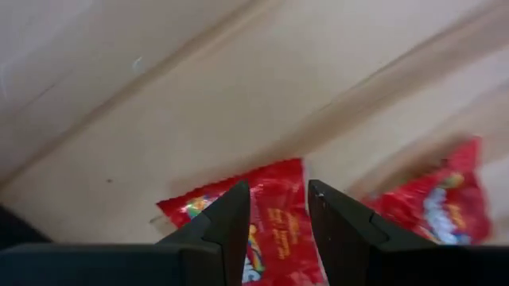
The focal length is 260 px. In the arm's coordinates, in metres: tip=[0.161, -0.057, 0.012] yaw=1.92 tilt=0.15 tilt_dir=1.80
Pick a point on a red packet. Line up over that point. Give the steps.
Red packet: at (281, 257)
Spot straight below the gripper: (272, 172)
Offset right in the image: about 0.005 m
Offset up in the image: about -0.049 m
Image right, in the arm's axes = (cos(yaw), sin(yaw)) = (cos(1.92), sin(1.92)) = (-0.342, 0.940)
Image up, in the arm's axes = (-sin(yaw), cos(yaw)) = (-0.940, -0.342)
Move = offset right * image right + offset up * image up = 0.005 * (-0.342, 0.940) + (-0.049) * (-0.940, -0.342) = (0.044, 0.021) m
Goal = tip + move = (0.161, -0.057) + (0.044, 0.021) = (0.205, -0.036) m
Length of the move = sqrt(0.044^2 + 0.021^2) = 0.049 m
Lined up before moving (within 0.02 m)? 0.049 >= 0.02, so no
